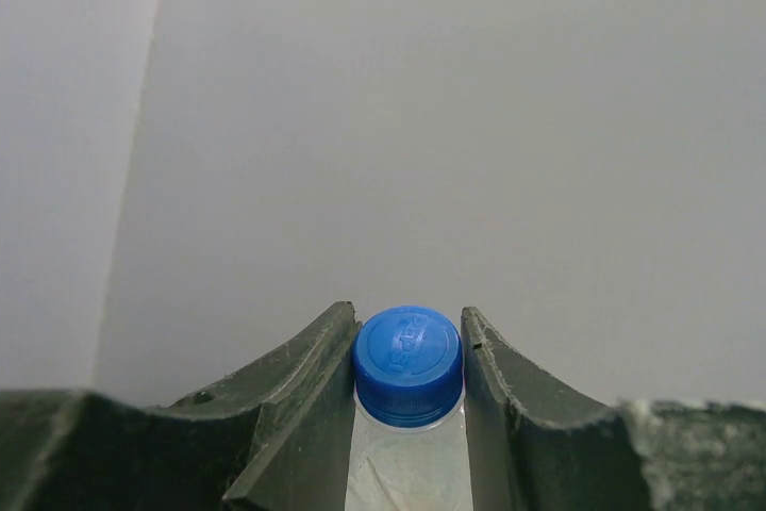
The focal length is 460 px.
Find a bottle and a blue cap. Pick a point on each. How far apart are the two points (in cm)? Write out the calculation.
Bottle: pixel (399, 391), depth ≈ 11.3 cm
Blue cap: pixel (405, 351), depth ≈ 11.9 cm
Gap across the image ≈ 0.9 cm
Depth gap = 11.9 − 11.3 = 0.6 cm
Straight-line distance = √(gap across the image² + depth gap²) = √(0.9² + 0.6²) = 1.1 cm
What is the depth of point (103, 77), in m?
0.464
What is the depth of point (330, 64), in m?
0.505
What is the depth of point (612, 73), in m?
0.499
